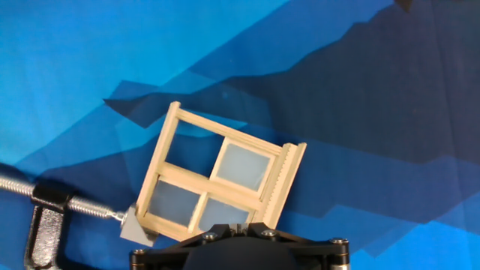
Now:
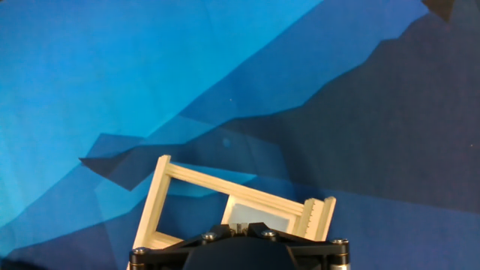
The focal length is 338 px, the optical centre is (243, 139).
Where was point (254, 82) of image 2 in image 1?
[249, 45]
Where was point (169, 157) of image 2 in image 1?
[179, 103]
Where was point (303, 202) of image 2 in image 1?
[281, 146]
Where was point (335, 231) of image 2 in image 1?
[304, 169]
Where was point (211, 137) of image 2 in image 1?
[212, 90]
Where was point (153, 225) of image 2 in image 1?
[163, 157]
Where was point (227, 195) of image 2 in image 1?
[223, 136]
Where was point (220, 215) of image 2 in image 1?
[217, 152]
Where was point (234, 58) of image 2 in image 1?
[233, 23]
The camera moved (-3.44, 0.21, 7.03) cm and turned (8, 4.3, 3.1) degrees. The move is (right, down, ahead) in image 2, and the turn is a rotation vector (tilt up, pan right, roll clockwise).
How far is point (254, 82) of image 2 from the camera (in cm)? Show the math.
In image 1: (249, 45)
Lens distortion: small
Corrected for the turn = (249, 45) rotated by (-8, -4.3, -3.1) degrees = (220, 95)
Parallax in x = 220 - 254 = -34 px
Pixels from centre = 220 - 243 = -23 px
Depth = (focal length * move right - pixels from centre * move ahead) / parallax = (338 * (-3.44) - (-23) * 7.03) / (-34) = (-1162.72 - (-161.69)) / (-34) = -1001.03 / (-34) = 29.4 cm
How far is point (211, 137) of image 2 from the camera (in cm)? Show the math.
In image 1: (212, 90)
Lens distortion: small
Corrected for the turn = (212, 90) rotated by (-8, -4.3, -3.1) degrees = (185, 140)
Parallax in x = 185 - 211 = -26 px
Pixels from centre = 185 - 243 = -58 px
Depth = (focal length * move right - pixels from centre * move ahead) / parallax = (338 * (-3.44) - (-58) * 7.03) / (-26) = (-1162.72 - (-407.74)) / (-26) = -754.98 / (-26) = 29.0 cm
